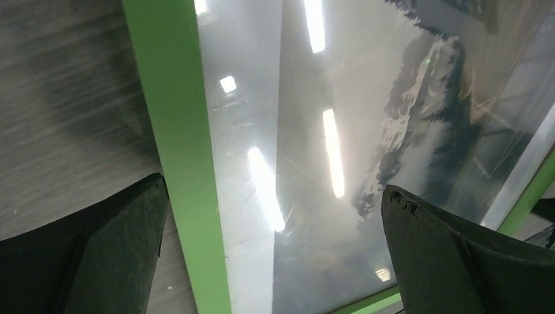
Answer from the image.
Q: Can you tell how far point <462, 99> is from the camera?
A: 8.1 in
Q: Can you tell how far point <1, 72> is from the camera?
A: 4.4 in
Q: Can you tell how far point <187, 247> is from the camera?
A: 7.5 in
